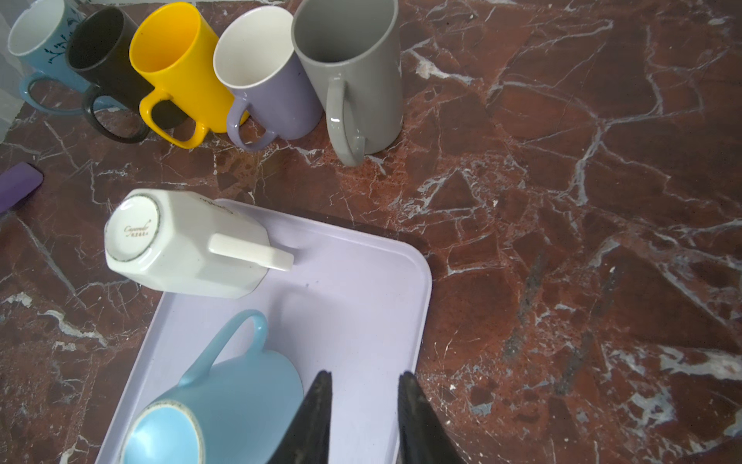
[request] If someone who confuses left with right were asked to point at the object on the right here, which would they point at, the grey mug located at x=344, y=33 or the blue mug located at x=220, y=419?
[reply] The blue mug
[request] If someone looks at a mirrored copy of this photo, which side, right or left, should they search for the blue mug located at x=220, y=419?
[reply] Right
